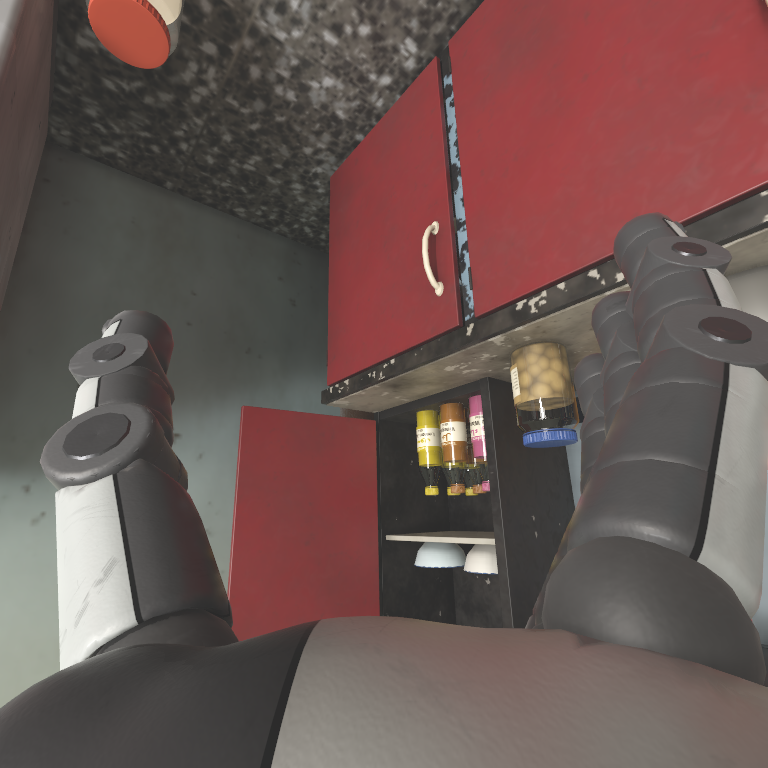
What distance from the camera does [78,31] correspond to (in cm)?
93.8

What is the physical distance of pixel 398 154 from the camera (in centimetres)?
102.3

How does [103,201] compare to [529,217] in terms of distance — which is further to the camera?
[103,201]

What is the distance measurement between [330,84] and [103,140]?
0.680 m

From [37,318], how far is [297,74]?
0.900m

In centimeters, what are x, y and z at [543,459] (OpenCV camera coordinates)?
(36.1, 17.1, 96.2)

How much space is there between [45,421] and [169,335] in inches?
47.25

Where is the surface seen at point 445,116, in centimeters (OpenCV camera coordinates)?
(14.7, -63.8, 101.4)

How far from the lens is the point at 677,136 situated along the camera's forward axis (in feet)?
1.730

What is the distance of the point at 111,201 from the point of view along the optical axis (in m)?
1.275

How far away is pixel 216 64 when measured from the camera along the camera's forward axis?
39.92 inches

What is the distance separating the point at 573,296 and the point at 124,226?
51.19 inches

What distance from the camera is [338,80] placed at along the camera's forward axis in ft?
3.474

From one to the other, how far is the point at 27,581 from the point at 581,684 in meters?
1.308

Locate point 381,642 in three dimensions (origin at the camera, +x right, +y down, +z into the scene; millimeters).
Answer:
(0, 22, 36)

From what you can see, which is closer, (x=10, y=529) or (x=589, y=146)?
(x=589, y=146)

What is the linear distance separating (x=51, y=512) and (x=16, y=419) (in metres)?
0.238

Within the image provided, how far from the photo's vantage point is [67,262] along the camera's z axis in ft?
3.817

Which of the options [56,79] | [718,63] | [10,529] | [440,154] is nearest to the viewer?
[718,63]

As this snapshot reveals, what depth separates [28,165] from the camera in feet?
2.866

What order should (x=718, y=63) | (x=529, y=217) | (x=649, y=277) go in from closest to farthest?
(x=649, y=277) < (x=718, y=63) < (x=529, y=217)

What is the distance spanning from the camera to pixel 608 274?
1.839 feet
